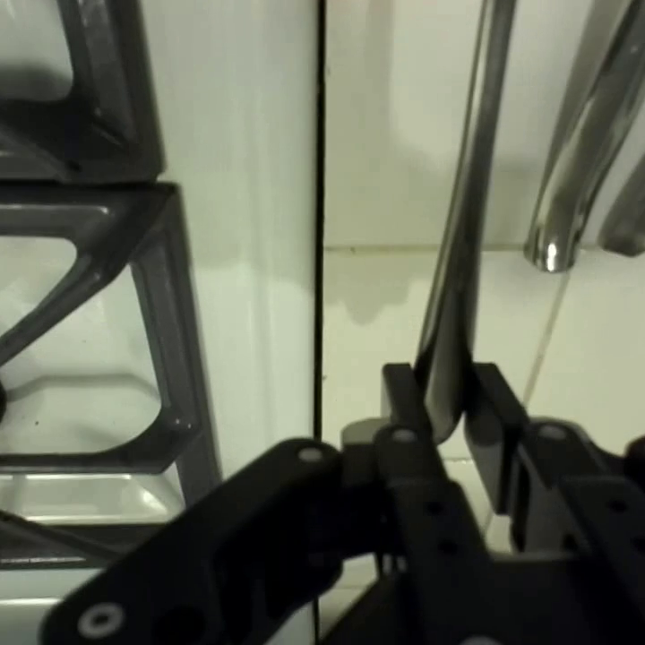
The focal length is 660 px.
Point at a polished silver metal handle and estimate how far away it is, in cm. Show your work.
Pixel: (583, 126)
Endpoints: (560, 113), (624, 140)
Apparent size = sqrt((624 - 560)^2 + (140 - 113)^2) = 69 px
Real size ≈ 2.1 cm
Distance from the camera = focal length * real size / apparent size = 660 * 2.1 / 69 = 20.1 cm
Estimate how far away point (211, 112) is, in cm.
18.6
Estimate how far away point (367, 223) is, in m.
0.207
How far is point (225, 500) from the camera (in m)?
0.106
